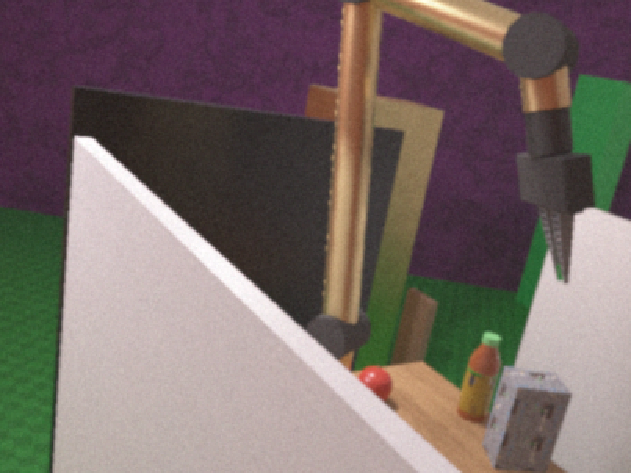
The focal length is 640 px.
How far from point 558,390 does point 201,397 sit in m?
0.67

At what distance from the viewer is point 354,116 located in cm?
92.0

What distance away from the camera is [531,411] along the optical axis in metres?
0.97

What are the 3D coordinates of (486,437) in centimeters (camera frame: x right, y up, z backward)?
(29.0, -34.4, -105.4)

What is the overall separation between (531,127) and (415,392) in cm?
62.9

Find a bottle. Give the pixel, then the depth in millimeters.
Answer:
(479, 381), 1112 millimeters

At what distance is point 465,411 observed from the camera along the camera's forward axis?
1.14m

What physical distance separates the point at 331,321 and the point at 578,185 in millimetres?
427

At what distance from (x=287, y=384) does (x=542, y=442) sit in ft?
2.47

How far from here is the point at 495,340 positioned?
1.10 m

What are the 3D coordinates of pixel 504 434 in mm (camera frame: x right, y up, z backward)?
(302, -317, -985)

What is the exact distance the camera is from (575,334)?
1392 millimetres

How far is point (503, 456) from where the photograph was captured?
99.7cm

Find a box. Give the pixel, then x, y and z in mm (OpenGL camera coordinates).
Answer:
[526, 420], at (336, -293, -979)

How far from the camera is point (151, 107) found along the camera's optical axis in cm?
113.1

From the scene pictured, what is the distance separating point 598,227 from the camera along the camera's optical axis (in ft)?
4.41
